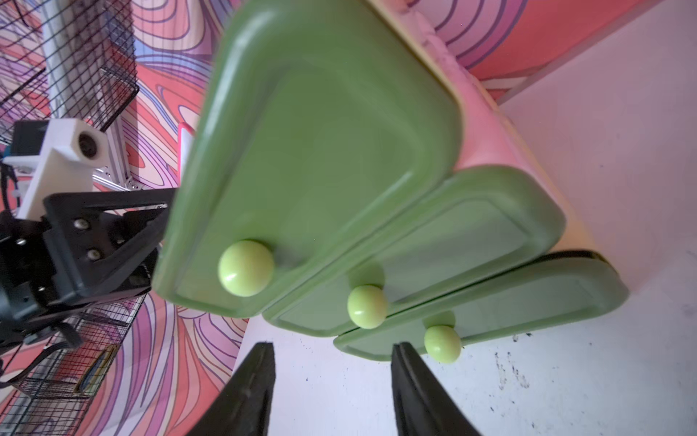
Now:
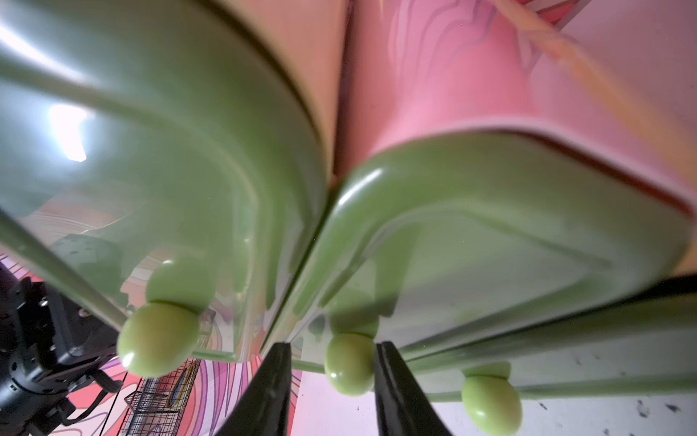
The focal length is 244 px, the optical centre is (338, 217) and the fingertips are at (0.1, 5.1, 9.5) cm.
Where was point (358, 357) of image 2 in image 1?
[375, 300]
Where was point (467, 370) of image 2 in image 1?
[427, 320]
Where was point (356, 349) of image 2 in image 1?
[373, 295]
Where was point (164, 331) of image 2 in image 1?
[257, 261]
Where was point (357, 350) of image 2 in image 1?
[374, 296]
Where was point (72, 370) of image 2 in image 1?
[55, 315]
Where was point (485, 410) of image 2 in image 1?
[441, 345]
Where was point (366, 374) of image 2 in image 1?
[380, 312]
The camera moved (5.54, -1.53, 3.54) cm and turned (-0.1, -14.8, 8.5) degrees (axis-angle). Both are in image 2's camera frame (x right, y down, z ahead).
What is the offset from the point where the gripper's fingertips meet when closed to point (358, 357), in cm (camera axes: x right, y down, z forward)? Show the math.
Same point in image 1: (375, 300)
Lens distortion: small
With the camera's turn undone = (375, 300) rotated by (0.1, 14.8, -8.5) degrees = (457, 295)
Shift in x = 457 - 358 = 99 px
Pixels from centre = 457 - 338 = 119 px
Depth = (focal length * move right - pixels from centre * move ahead) / shift = (244 * 5.54 - 119 * 3.54) / 99 = (1351.76 - 421.26) / 99 = 930.5 / 99 = 9.4 cm
Right of the camera ≈ 0.8 cm
Down from the camera ≈ 5.0 cm
From the fingertips = (right, down, depth) - fingertips = (0.8, 5.0, 9.4) - (0.1, 5.1, 9.5) = (0.7, -0.1, -0.1) cm
If I closed now, would that point be between the fingertips? yes
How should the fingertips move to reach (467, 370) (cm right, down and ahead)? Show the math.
Same point in image 1: (427, 320)
Lens distortion: small
With the camera's turn undone = (427, 320) rotated by (0.1, 14.8, -8.5) degrees = (525, 314)
Shift in x = 525 - 467 = 58 px
Pixels from centre = 525 - 338 = 187 px
Depth = (focal length * move right - pixels from centre * move ahead) / shift = (244 * 5.54 - 187 * 3.54) / 58 = (1351.76 - 661.98) / 58 = 689.78 / 58 = 11.9 cm
Right of the camera ≈ 6.3 cm
Down from the camera ≈ 7.0 cm
From the fingertips = (right, down, depth) - fingertips = (6.3, 7.0, 11.9) - (0.1, 5.1, 9.5) = (6.2, 1.9, 2.4) cm
If I closed now, would that point be between the fingertips? no
